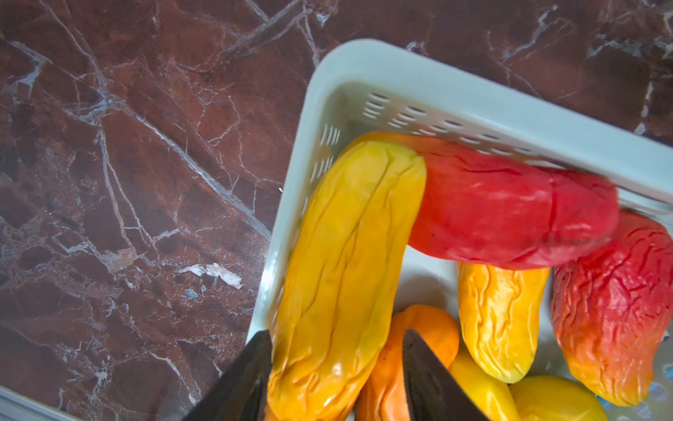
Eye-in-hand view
Measured from the camera, the point at (144, 379) is 236 millimetres away.
Measured from the camera, the point at (525, 258) is 85 millimetres away.
Measured from the camera, the point at (519, 231) is 85 millimetres away.
Measured from the camera, the point at (358, 245) is 84 millimetres away.
Measured from the camera, the point at (251, 238) is 184 millimetres away.
